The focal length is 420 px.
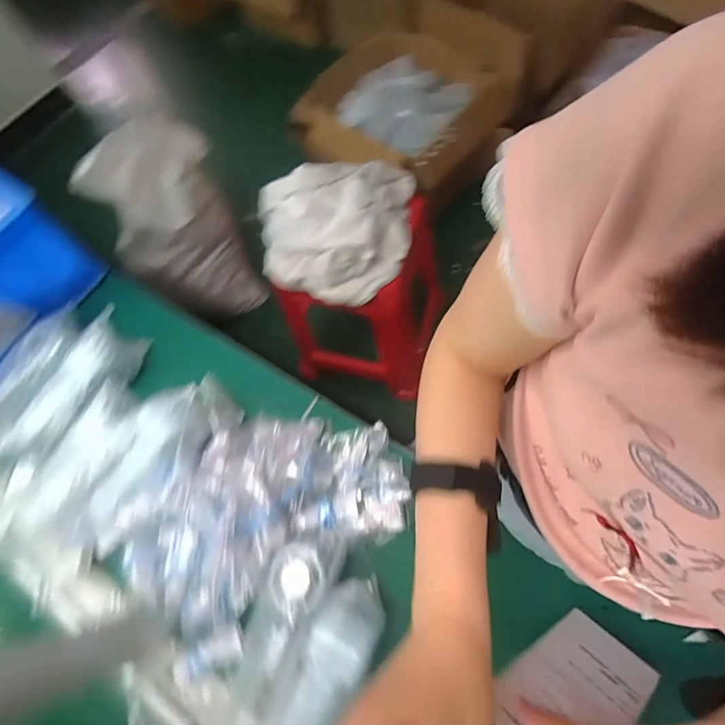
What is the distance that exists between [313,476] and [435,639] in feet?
0.88

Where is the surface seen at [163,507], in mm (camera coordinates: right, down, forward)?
(-211, 152, 478)

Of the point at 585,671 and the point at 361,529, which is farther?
the point at 361,529

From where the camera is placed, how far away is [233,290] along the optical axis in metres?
1.41

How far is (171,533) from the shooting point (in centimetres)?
49.2

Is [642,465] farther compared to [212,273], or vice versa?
[212,273]

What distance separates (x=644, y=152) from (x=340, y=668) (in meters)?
0.47

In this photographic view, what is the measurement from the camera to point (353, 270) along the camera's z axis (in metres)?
0.81

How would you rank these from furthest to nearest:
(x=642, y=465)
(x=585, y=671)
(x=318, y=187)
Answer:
(x=318, y=187)
(x=585, y=671)
(x=642, y=465)

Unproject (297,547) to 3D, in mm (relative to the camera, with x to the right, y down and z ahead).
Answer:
(-66, 188, 453)

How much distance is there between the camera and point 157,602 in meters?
0.48

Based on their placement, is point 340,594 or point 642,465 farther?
point 340,594

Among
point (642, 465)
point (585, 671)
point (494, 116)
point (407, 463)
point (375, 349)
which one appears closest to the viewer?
point (642, 465)

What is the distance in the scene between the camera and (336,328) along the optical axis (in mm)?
1174

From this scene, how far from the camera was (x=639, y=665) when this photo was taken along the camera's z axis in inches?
13.79

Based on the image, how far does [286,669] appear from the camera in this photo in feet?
1.37

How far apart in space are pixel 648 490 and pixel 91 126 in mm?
2317

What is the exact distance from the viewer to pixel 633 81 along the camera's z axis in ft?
0.43

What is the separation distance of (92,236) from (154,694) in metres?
2.13

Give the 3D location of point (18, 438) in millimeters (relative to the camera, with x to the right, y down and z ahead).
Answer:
(-417, 90, 549)

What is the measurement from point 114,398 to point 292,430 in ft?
0.70

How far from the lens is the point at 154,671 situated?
18.46 inches

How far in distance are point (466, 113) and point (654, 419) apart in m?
1.44
